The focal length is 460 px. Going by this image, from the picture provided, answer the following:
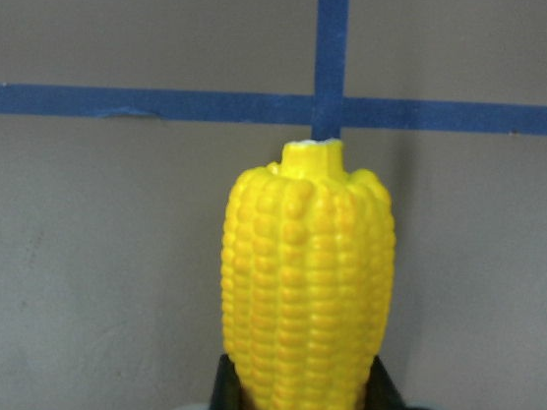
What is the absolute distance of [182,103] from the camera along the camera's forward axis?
6.03 inches

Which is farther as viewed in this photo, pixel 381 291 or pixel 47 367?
pixel 47 367

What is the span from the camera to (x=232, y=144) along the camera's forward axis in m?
0.156

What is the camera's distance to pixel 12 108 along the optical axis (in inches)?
5.98

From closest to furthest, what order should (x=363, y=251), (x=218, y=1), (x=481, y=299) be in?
(x=363, y=251) → (x=218, y=1) → (x=481, y=299)

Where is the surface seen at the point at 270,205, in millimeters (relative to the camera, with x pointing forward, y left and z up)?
(122, 1, 0)

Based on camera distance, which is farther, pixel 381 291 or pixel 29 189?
pixel 29 189

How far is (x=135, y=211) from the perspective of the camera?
159 mm

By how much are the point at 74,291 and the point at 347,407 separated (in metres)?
0.103

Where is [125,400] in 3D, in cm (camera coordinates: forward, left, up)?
(17.2, 5.7, -7.5)

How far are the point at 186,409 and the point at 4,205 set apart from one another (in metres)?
0.098

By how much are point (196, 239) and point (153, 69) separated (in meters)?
0.059

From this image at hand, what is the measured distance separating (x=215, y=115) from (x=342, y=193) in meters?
0.056

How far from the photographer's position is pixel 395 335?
0.557 ft

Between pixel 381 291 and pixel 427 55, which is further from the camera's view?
pixel 427 55

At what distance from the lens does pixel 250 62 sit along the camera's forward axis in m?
0.151

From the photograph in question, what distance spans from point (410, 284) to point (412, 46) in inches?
3.24

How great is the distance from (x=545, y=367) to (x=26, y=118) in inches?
8.23

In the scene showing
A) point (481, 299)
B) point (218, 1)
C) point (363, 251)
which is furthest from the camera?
point (481, 299)

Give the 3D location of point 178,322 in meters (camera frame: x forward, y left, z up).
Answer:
(0.167, 0.035, -0.044)

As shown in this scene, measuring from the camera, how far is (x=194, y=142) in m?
0.155

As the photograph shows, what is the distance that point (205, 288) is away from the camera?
6.48 inches

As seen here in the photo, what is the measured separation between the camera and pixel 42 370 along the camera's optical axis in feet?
0.553
